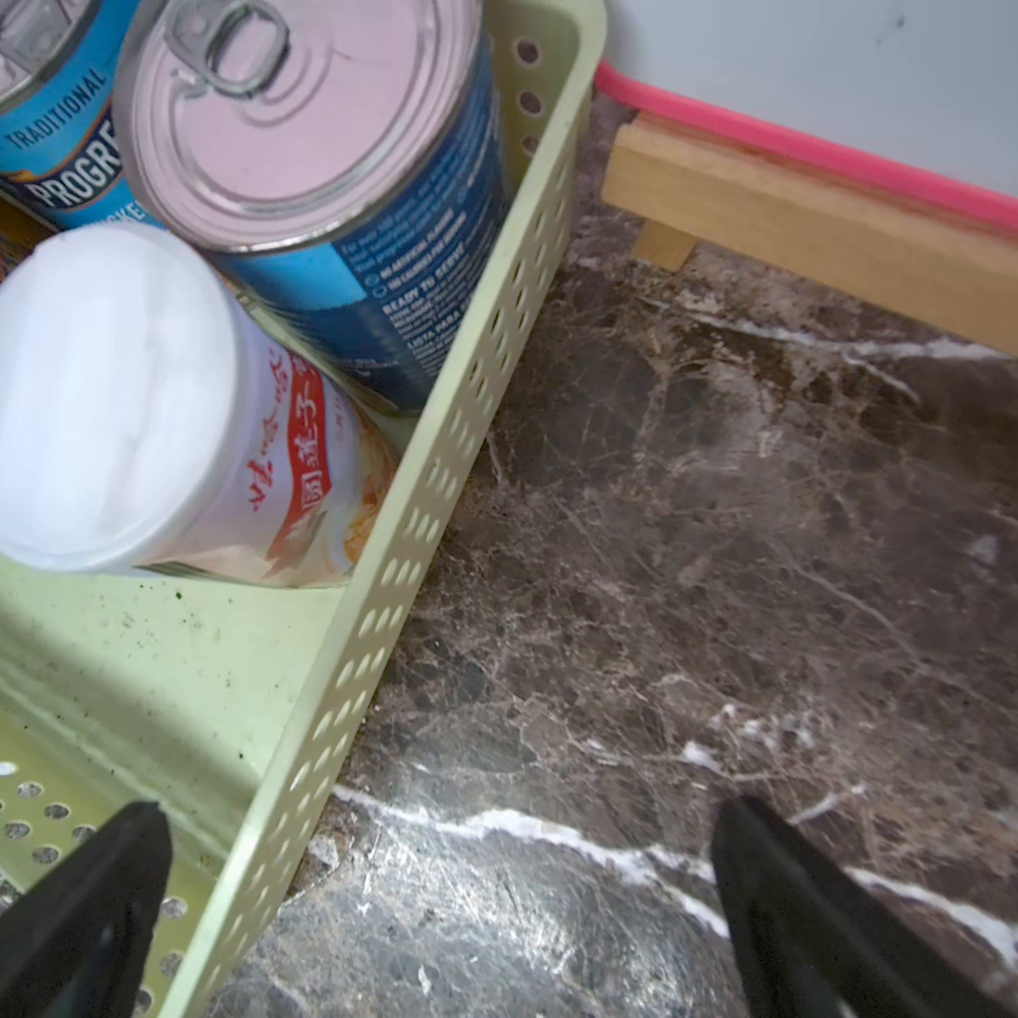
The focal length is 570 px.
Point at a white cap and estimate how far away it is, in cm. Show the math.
Position in the image: (103, 366)
Opposite edges: (58, 570), (137, 224)
Apparent size = √((137 − 58)² + (570 − 224)²) = 355 px
Physical size ≈ 6.1 cm
Distance = focal length × physical size ÷ apparent size = 570 × 6.1 ÷ 355 = 9.8 cm
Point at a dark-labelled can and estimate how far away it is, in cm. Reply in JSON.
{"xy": [306, 118], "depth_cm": 12.1}
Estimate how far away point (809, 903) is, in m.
0.070
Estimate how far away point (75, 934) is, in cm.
7.4
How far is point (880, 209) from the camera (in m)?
0.138
